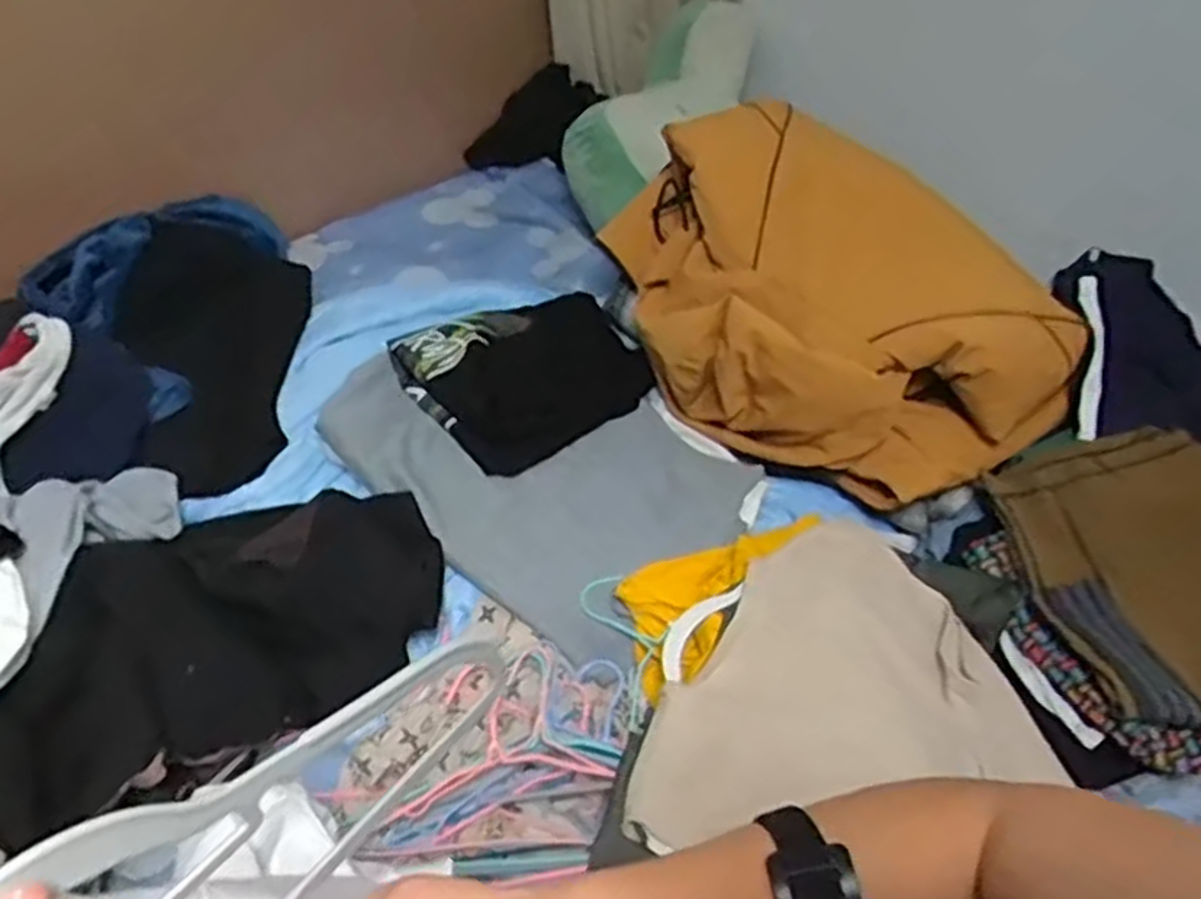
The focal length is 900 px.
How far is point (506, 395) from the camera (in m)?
1.156
